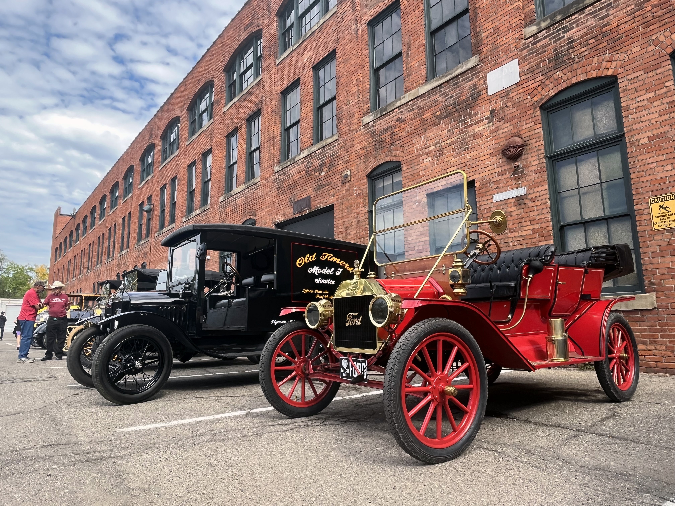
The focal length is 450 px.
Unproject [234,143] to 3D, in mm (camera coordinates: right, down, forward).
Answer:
(-3853, -4091, 16859)

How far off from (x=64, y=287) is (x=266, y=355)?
861 cm

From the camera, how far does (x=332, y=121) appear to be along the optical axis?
11891 millimetres

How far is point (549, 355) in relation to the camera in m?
4.05

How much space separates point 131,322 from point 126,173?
1047 inches

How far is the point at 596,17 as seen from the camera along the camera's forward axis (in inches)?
255

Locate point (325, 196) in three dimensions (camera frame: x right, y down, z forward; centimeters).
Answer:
(-32, -143, 1145)

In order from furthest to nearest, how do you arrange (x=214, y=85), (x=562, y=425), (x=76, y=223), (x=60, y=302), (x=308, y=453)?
(x=76, y=223) > (x=214, y=85) > (x=60, y=302) > (x=562, y=425) > (x=308, y=453)

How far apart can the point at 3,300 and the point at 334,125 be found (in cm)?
3873

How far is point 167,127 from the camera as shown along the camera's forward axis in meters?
22.8

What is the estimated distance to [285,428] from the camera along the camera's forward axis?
11.7ft

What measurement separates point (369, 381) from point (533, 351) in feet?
5.36

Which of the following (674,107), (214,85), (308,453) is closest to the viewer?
(308,453)

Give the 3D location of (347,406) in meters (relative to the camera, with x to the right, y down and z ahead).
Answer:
(0.10, 1.51, 4.41)

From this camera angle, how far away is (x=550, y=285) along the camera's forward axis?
4.18 metres

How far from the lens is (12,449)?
318 centimetres

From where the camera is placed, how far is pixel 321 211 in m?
11.7

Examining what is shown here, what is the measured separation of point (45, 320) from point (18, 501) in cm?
1285

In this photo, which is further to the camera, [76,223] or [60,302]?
[76,223]

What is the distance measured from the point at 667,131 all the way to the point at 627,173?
658 millimetres

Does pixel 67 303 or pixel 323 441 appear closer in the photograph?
pixel 323 441

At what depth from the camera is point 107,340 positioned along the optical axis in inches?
191

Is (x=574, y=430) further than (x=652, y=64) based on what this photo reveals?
No
